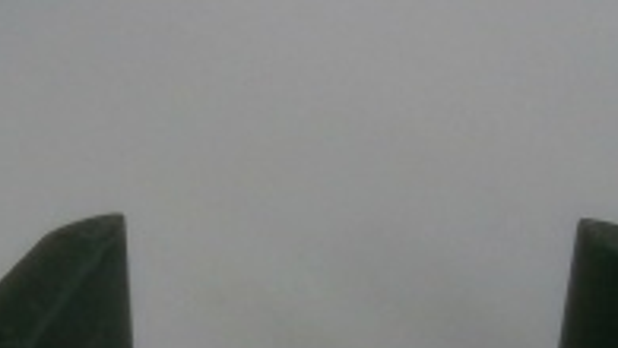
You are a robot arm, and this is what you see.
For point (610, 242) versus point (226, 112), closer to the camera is point (610, 242).
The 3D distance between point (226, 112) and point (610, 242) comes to 19 cm.
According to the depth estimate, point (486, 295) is 21 cm from the camera.
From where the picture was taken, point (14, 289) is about 8 cm away.
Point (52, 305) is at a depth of 7 cm.
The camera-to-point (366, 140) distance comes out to 26 cm.
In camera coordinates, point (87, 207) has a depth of 23 cm.
